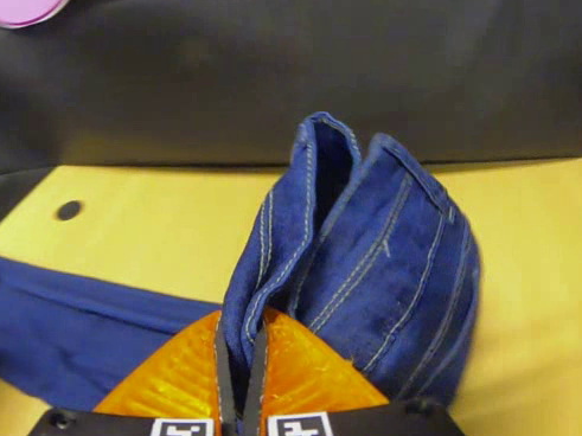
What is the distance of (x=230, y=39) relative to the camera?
0.280 metres

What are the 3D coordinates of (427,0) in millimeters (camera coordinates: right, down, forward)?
(113, -181, 235)

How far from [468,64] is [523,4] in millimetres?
81

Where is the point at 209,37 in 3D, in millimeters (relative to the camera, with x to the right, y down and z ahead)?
(-66, -169, 278)

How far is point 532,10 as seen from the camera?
8.80 inches

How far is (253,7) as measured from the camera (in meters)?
0.254

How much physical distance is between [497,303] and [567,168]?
0.205m

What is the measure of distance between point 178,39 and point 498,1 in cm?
27.5

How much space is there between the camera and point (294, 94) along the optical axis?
0.317 metres

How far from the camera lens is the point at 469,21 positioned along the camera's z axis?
0.802 feet

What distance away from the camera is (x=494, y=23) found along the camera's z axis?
0.241 metres

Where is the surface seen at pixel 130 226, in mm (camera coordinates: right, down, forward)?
(-133, 12, 301)

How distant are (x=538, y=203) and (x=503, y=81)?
12.5 cm

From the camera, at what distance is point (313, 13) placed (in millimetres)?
256

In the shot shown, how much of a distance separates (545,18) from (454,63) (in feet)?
0.336

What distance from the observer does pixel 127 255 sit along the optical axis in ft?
0.909

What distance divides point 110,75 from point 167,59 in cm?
6.4

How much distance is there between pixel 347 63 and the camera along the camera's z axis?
0.948ft
